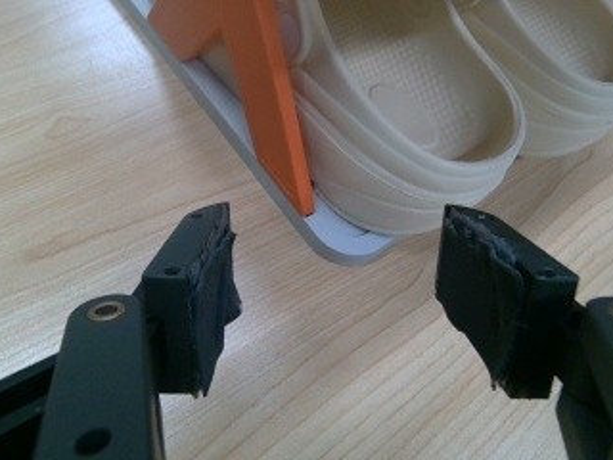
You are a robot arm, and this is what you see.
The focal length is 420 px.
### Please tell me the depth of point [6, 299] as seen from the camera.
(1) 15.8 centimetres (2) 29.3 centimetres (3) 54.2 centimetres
1

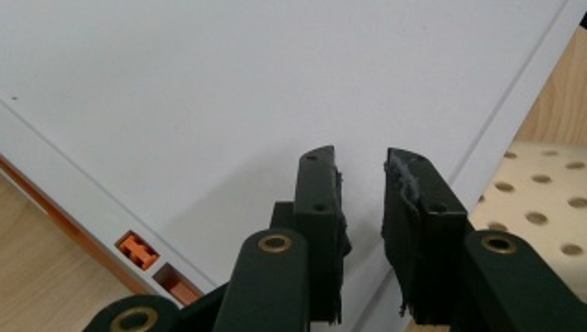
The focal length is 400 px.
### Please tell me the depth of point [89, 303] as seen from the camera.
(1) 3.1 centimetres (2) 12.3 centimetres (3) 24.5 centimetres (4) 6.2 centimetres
3

